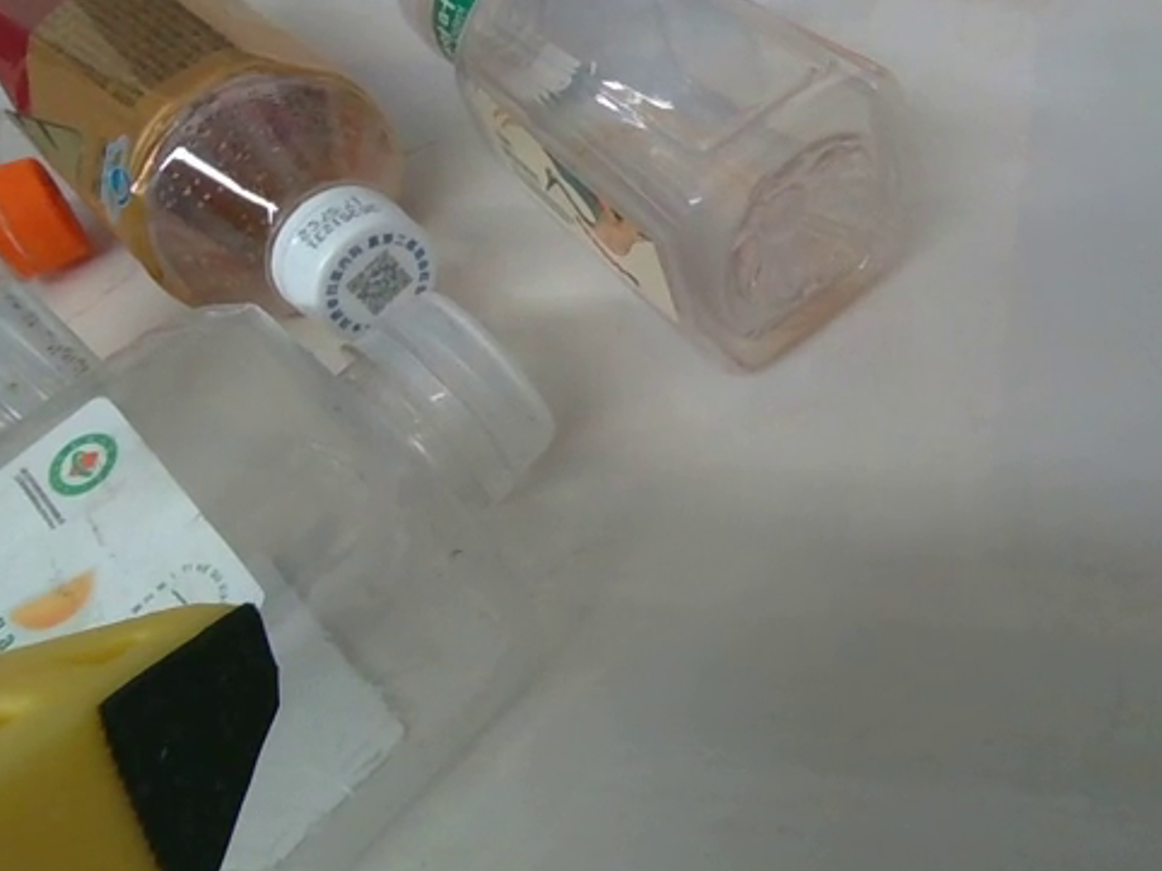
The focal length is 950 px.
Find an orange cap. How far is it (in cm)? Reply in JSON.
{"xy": [30, 223], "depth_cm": 25.1}
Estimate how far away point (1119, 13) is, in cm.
27.0
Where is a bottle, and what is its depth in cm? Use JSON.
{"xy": [700, 136], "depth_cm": 17.8}
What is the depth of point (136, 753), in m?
0.075
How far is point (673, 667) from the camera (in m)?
0.172
